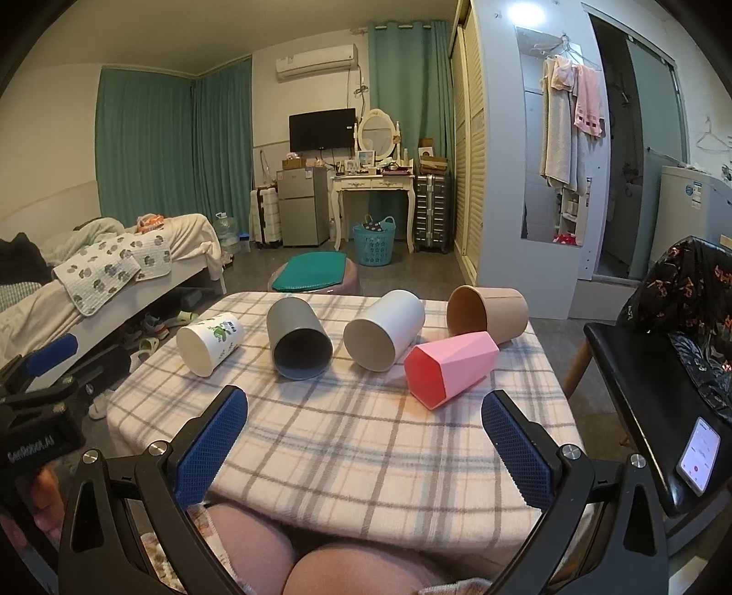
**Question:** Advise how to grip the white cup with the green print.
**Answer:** Grip gently to avoid crushing it

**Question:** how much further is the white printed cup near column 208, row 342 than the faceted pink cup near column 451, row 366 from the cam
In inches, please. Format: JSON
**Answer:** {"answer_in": 2.1}

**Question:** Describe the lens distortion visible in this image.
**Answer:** Strong wide-angle, fisheye-style curvature

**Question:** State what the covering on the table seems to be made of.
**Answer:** It seems to be made of woven fabric.

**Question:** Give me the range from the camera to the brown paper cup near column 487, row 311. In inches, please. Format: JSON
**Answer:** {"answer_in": 12.3}

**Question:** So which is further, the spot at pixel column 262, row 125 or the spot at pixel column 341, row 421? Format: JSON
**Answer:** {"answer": "spot at pixel column 262, row 125"}

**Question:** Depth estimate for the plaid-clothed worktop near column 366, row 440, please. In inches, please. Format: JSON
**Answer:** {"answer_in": 9.7}

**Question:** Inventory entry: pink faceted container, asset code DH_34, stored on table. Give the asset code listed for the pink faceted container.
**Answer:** DH_34

